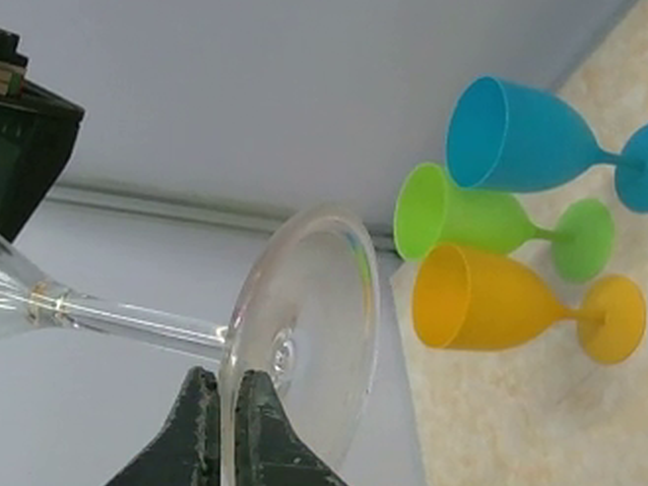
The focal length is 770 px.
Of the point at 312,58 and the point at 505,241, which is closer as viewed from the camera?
the point at 505,241

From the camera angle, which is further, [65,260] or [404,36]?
[65,260]

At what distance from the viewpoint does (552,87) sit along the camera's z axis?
0.784 meters

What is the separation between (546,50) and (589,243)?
8.87 inches

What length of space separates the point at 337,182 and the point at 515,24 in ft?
0.906

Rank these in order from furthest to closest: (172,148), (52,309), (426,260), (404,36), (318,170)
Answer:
(318,170) → (172,148) → (404,36) → (426,260) → (52,309)

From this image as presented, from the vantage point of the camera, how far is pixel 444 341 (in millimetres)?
610

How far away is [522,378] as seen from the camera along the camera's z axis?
2.505ft

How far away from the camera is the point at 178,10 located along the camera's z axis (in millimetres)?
719

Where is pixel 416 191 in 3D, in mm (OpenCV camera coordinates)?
(78, -43, 686)

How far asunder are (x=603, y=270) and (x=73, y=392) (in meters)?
0.529

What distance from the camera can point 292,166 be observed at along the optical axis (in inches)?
36.33

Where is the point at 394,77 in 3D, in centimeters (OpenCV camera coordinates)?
(7.1, -17.1, 82.9)

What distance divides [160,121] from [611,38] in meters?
0.446

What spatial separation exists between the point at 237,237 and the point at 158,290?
13.9 cm

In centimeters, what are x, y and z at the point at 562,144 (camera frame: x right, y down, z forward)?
(17.1, -7.0, 58.8)

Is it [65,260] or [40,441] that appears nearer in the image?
[40,441]

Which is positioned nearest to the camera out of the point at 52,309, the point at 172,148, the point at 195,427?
the point at 195,427

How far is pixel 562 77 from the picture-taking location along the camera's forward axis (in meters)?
0.779

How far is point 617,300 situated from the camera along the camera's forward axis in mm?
666

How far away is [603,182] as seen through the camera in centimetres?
70.8

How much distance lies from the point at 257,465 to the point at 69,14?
69.1 centimetres

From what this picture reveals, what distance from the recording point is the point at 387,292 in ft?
3.395
